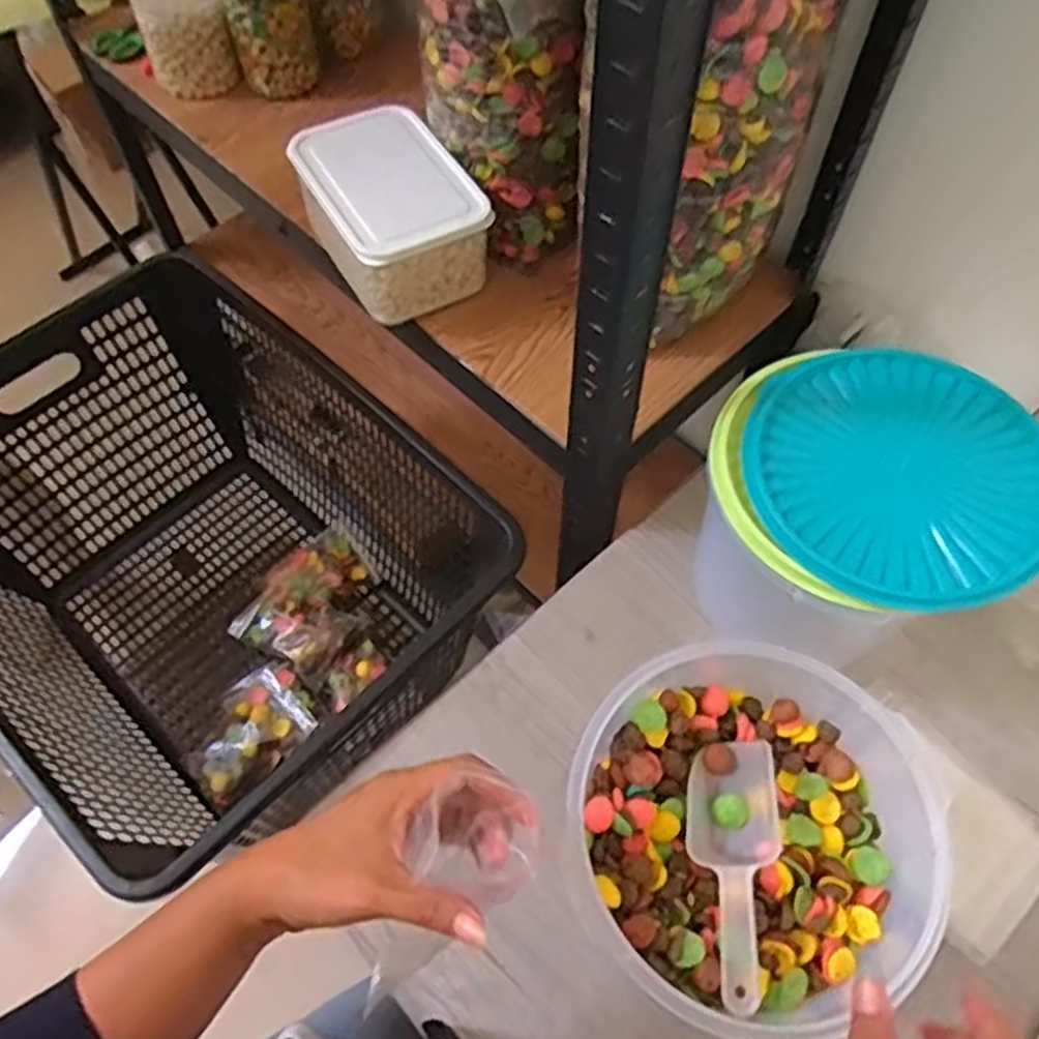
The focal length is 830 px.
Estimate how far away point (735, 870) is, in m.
0.477
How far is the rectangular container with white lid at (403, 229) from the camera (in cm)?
77.6
